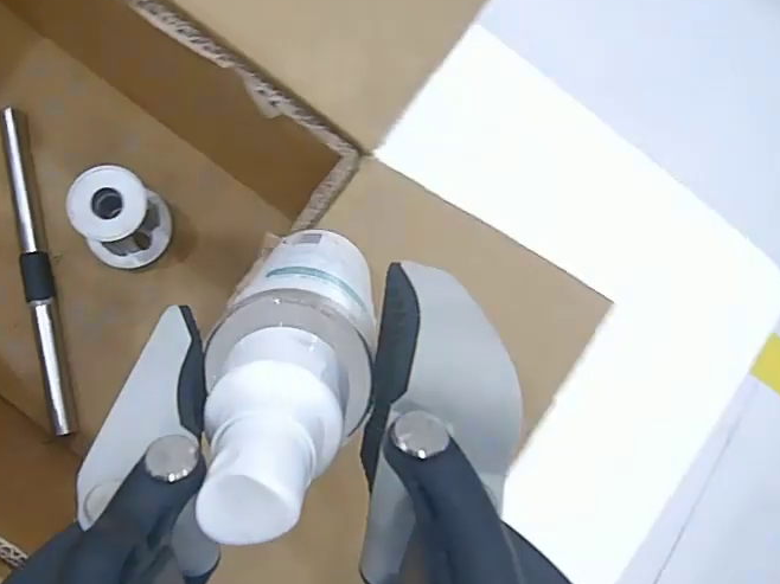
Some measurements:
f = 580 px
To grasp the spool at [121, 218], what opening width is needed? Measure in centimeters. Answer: About 5 cm.
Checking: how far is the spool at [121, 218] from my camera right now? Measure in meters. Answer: About 0.33 m.
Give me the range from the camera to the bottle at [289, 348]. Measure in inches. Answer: About 4 in.
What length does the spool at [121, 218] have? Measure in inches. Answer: About 3 in.
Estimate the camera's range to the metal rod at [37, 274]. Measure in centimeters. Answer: About 38 cm.
